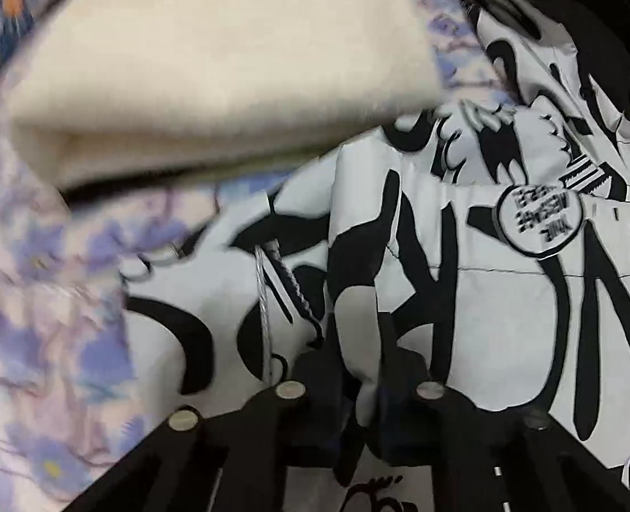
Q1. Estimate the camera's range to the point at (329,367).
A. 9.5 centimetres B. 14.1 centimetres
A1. A.

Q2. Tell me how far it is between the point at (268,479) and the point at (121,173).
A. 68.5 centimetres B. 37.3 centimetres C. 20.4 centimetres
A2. C.

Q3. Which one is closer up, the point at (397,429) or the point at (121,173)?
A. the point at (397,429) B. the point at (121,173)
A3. A.

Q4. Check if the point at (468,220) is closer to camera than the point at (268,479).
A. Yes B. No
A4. B.

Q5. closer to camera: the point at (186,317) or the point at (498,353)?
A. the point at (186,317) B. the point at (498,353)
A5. B.

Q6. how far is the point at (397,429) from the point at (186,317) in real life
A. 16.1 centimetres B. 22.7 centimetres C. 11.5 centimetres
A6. C.

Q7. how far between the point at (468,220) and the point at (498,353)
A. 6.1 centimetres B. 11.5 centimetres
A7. A.

